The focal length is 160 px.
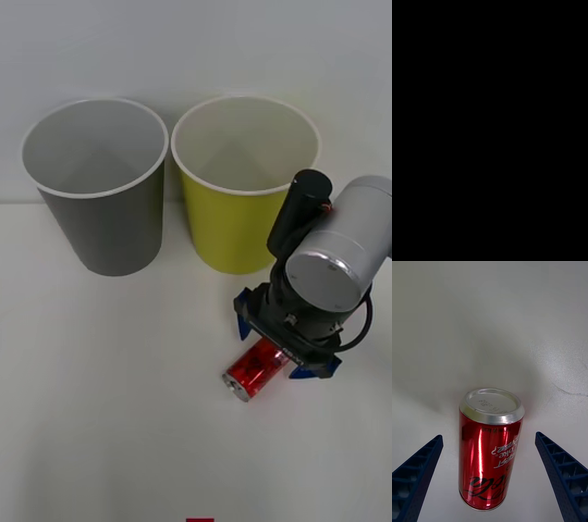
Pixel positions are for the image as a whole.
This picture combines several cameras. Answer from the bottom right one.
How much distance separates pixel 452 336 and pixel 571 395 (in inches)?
4.56

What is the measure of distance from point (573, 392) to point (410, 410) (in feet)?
0.533

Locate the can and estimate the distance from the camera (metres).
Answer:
(490, 453), 0.114 metres

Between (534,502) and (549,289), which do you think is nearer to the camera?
(549,289)

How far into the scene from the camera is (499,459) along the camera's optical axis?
11.9 centimetres

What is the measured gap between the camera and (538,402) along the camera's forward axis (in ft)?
0.488

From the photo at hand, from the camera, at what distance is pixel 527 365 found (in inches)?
5.38

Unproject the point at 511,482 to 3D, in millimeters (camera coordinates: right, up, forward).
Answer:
(29, -111, 197)

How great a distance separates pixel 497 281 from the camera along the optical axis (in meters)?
0.115

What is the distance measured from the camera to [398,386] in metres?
0.160

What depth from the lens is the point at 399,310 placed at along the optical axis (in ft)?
0.429

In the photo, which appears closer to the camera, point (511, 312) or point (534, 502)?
point (511, 312)

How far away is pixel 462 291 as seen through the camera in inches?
4.71

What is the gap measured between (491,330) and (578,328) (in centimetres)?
6.6

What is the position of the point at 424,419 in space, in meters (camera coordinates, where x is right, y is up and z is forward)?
(-0.069, -0.029, 0.173)

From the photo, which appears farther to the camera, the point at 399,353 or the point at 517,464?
the point at 517,464

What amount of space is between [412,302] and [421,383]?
0.070m

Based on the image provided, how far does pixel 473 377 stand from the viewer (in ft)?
0.481
